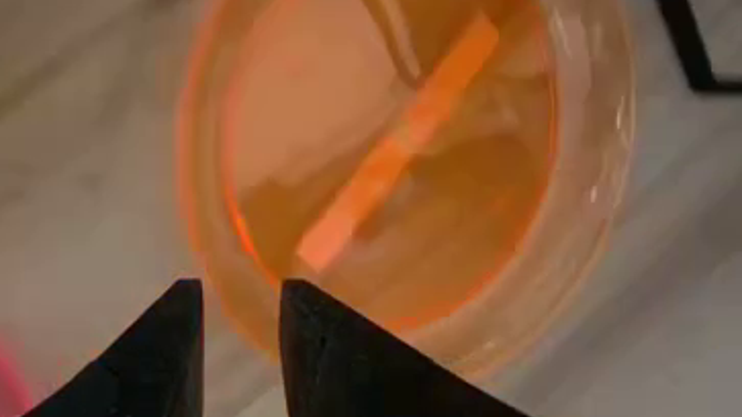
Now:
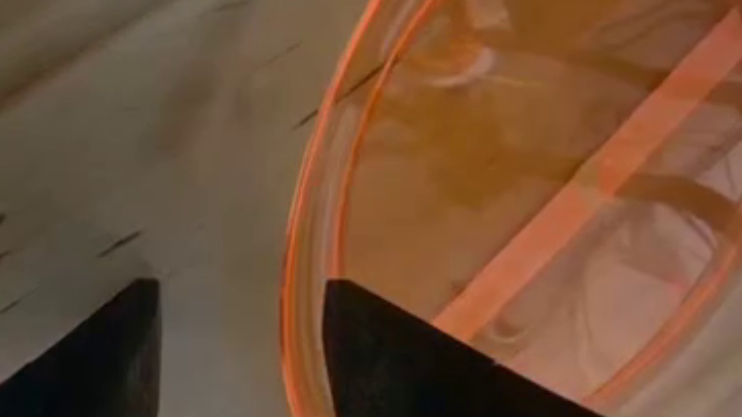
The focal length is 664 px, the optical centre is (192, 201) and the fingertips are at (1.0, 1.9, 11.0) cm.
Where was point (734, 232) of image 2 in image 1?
[522, 180]
